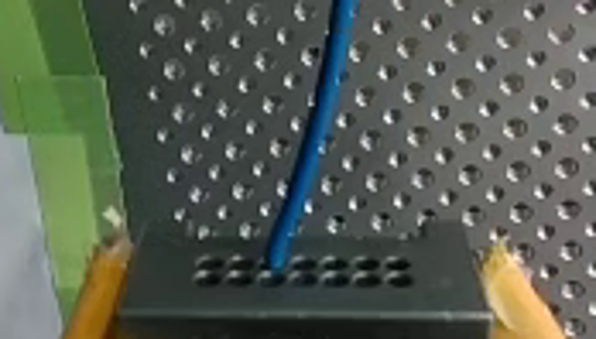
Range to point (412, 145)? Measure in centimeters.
43.9 centimeters

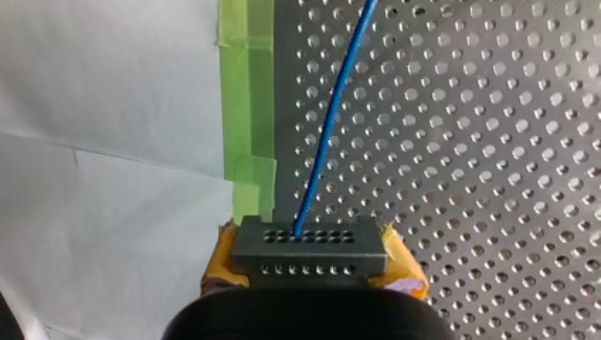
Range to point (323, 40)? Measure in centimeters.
34.1 centimeters

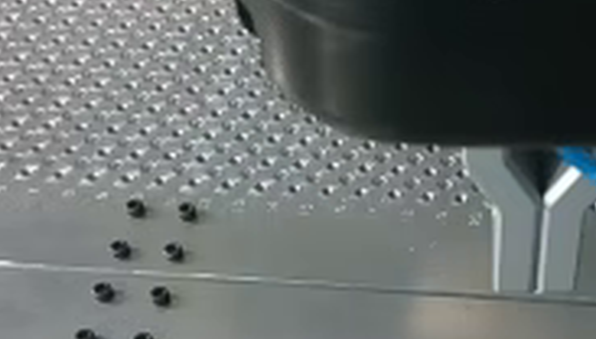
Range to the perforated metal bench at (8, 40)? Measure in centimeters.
72.0 centimeters

